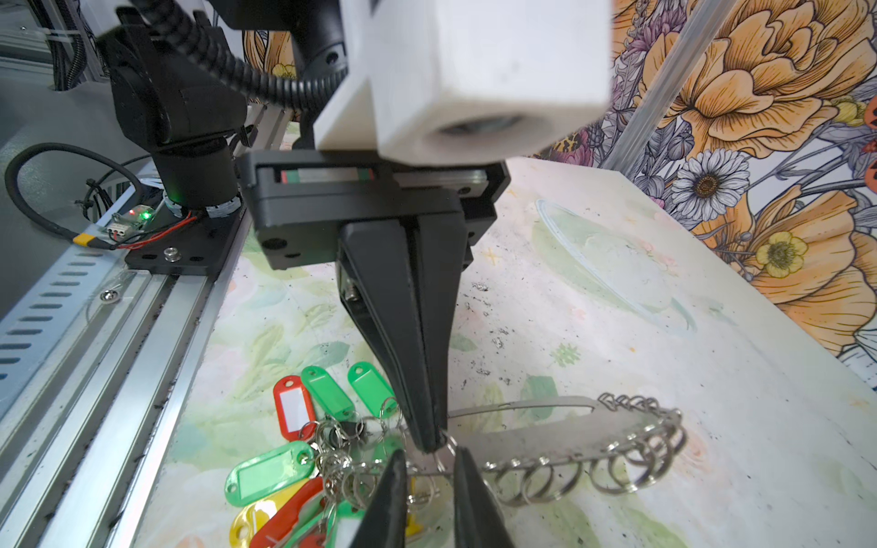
Which side of centre would the green tag at (272, 471) appear on in a copy of this photo wrongly mirrored left-to-right once, right or left?
Right
Imagine wiping the image blank with a sideways stroke beginning at the left border. Does the yellow tag at (257, 512) vanish ahead of the centre point?
Yes
